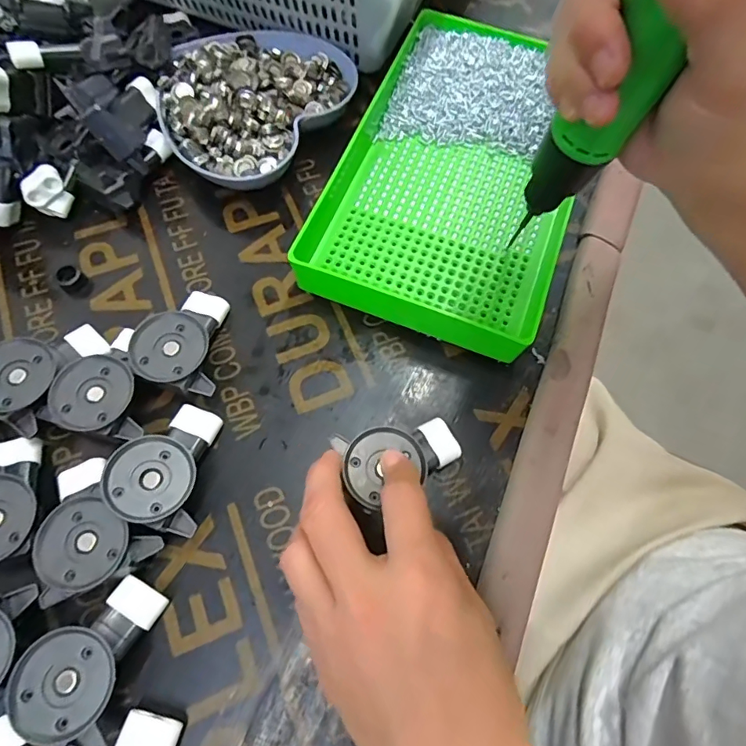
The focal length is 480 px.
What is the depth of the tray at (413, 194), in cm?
32.6
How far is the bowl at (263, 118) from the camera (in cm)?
34.8
